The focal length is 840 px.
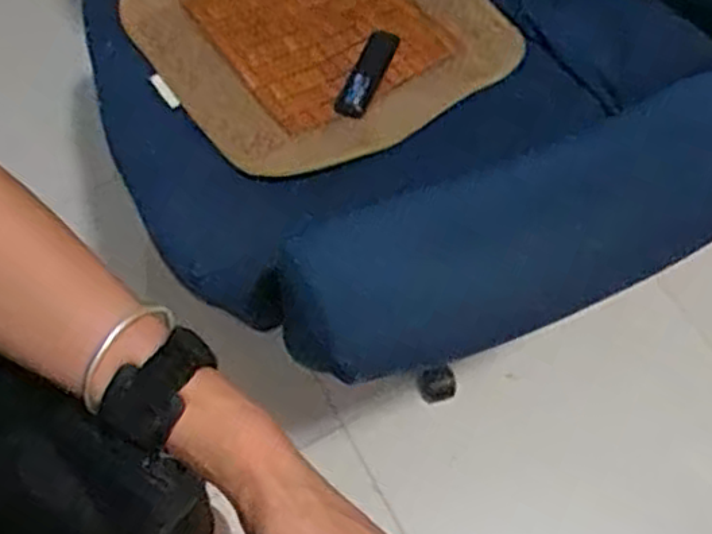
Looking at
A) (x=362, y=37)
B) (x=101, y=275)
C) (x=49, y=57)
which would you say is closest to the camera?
(x=101, y=275)

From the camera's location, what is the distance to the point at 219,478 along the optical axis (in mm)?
382

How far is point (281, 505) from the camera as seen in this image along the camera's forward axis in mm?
363

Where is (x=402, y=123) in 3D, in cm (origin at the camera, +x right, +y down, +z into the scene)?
(5.0, -15.5, 91.0)

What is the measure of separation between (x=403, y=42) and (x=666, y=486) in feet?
2.494

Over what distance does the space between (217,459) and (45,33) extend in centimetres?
170.6

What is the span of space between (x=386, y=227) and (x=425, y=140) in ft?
0.350

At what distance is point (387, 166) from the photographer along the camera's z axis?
88.5 centimetres

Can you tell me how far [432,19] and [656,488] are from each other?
2.491ft

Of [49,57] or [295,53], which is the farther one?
[49,57]

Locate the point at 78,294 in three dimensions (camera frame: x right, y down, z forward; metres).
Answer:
(-0.125, 0.012, 0.388)

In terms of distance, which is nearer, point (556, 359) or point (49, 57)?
point (556, 359)

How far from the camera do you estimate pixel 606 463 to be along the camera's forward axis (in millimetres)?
1272

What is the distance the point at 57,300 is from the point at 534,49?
0.771m

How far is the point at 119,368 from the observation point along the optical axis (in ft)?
1.265

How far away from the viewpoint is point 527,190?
2.729 feet

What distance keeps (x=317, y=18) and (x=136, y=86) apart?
233 millimetres

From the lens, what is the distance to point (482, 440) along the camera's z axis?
4.301 ft

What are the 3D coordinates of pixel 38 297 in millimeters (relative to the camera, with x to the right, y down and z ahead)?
(-142, 14, 384)

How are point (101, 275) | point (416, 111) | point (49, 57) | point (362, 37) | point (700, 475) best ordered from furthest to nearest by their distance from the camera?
point (49, 57), point (700, 475), point (362, 37), point (416, 111), point (101, 275)

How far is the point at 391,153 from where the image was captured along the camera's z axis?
2.925 ft

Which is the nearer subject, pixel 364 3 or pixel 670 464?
pixel 364 3

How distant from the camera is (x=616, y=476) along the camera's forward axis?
1.263 m
